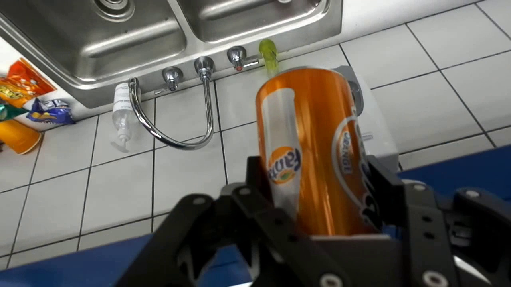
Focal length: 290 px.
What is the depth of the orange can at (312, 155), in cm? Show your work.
True span ~ 5.0 cm
Opposite edges: (264, 166), (362, 144)
Apparent span = sqrt((362 - 264)**2 + (166 - 144)**2) = 100 px
Depth = focal length * true span / apparent span = 290 * 5.0 / 100 = 14.5 cm
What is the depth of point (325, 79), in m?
0.151
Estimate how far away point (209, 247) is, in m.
0.114
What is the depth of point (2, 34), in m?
0.693
